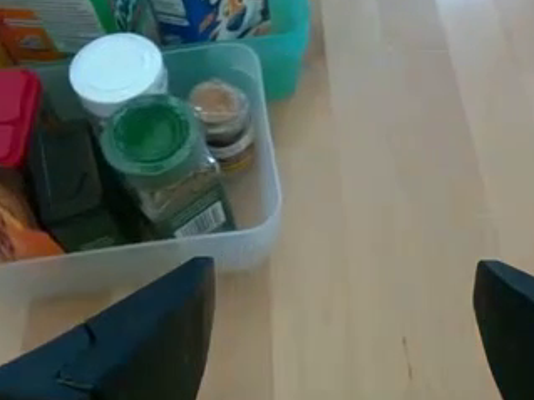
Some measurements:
I want to know how far the green-lidded jar seen at (151, 139) is from the camera. Give it in cm. No need to be exact.
24 cm
Need to know how long the green-lidded jar seen at (151, 139) is before moving on. Give it in cm. No need to be exact.
8 cm
Give me the width of the white cap, please. Give it in cm. No need to be exact.
4 cm
Tell me the width of the green-lidded jar seen at (151, 139) in the real world. Give it in cm. No need to be exact.
4 cm
depth from camera for the white cap
Give it in cm. No need to be exact.
26 cm
